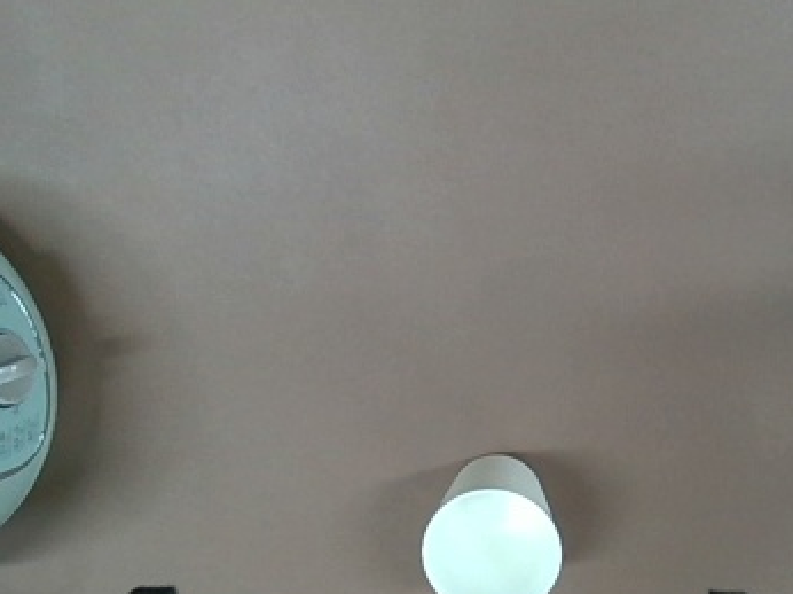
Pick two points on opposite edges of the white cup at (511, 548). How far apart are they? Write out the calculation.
Physical span ≈ 7.4 cm
Edge pixels: (439, 507), (558, 576)
Apparent span = √((558 - 439)² + (576 - 507)²) = 138 px
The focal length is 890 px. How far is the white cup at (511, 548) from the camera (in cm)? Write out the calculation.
Distance = focal length · physical span / apparent span = 890 · 7.4 / 138 = 47.7 cm
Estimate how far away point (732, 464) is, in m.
0.56
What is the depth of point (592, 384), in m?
0.56
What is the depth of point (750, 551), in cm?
57.2
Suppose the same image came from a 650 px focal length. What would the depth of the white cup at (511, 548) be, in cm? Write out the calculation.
Distance = focal length · physical span / apparent span = 650 · 7.4 / 138 = 34.9 cm
